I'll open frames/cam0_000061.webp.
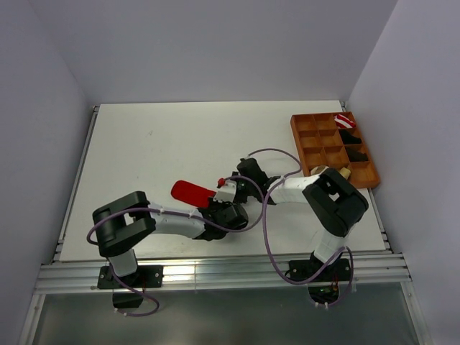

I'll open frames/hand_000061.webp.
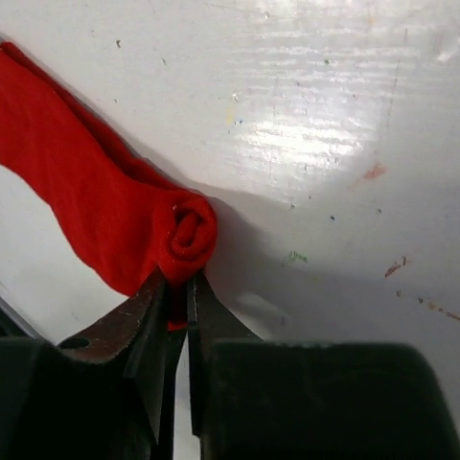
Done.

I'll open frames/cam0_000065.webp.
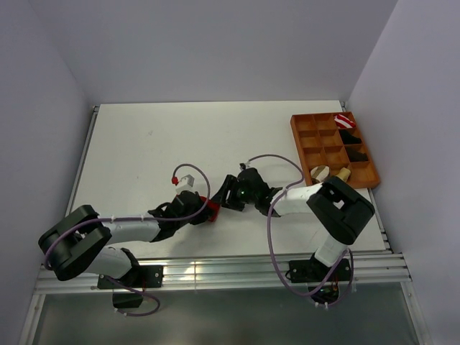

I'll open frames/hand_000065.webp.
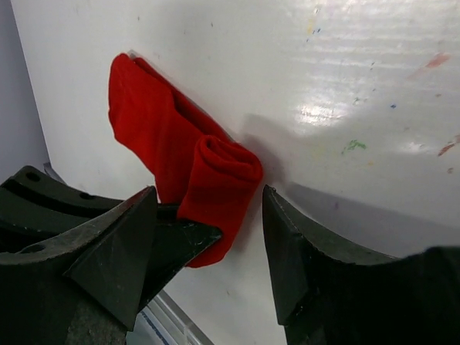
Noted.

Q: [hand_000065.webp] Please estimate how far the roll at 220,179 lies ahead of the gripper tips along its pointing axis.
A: 0.9 cm
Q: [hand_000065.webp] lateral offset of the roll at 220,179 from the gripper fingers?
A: Right by 0.6 cm
